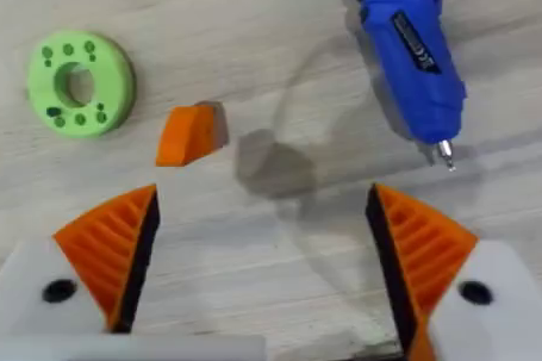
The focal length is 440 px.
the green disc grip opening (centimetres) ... 9
